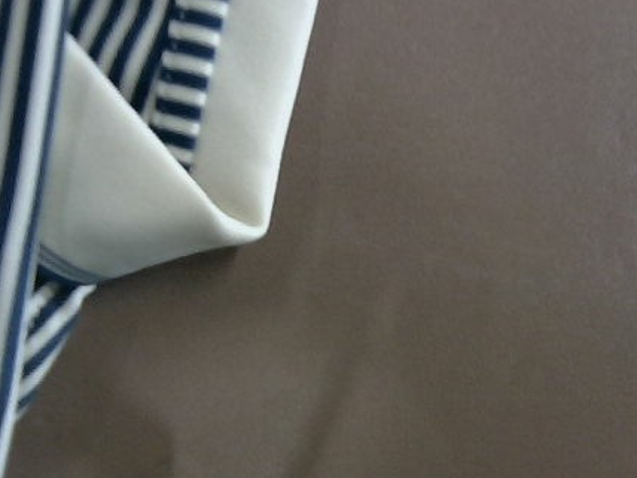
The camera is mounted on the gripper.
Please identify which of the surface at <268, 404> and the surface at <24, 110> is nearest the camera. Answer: surface at <24, 110>
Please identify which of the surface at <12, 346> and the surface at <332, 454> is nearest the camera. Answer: surface at <12, 346>
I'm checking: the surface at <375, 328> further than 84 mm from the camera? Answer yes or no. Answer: Yes.
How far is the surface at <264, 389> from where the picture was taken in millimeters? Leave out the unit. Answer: 180
